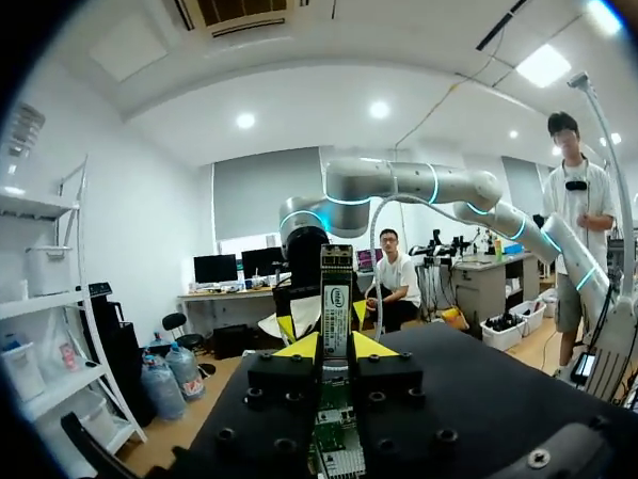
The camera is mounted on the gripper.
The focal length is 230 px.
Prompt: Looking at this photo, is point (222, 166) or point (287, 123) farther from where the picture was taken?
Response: point (222, 166)

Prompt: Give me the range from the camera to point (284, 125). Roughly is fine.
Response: 8 feet

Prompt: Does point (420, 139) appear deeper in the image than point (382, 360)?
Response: yep

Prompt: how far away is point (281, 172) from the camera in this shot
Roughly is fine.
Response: 10 feet

